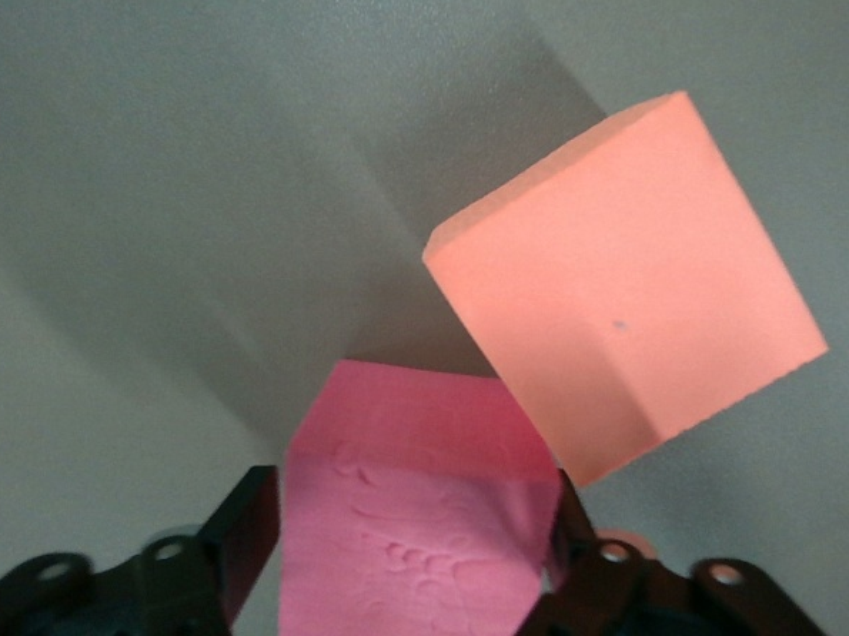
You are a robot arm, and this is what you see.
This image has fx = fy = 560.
Shift needed to aim at the orange block at (617, 280), excluding any forward motion?
1) 1.8 inches to the right, then 2.8 inches down 2) 1.8 inches to the left, then 2.8 inches up 3) 1.8 inches to the right, then 2.8 inches up 4) 1.8 inches to the left, then 2.8 inches down
3
